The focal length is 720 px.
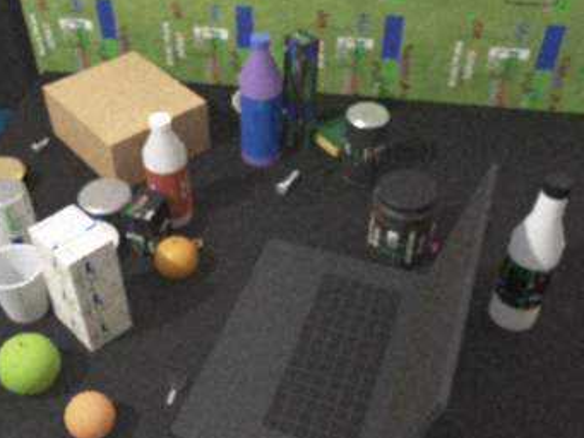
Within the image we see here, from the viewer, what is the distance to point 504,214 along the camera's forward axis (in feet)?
3.74

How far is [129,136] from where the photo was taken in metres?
1.12

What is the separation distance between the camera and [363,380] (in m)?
0.89

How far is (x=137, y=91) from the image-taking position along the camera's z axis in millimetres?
1214

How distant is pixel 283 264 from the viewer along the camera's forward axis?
1.03m

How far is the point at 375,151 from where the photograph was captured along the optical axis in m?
1.14

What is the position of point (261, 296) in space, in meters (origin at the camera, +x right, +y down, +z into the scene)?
(-0.044, 0.108, 0.987)

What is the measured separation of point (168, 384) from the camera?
88.6 centimetres

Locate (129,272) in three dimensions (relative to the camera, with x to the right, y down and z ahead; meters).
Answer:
(-0.239, 0.079, 1.032)

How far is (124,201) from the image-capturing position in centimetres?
109.7

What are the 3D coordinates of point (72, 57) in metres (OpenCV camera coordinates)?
(-0.439, -0.322, 1.419)

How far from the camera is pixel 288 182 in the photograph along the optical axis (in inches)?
46.14
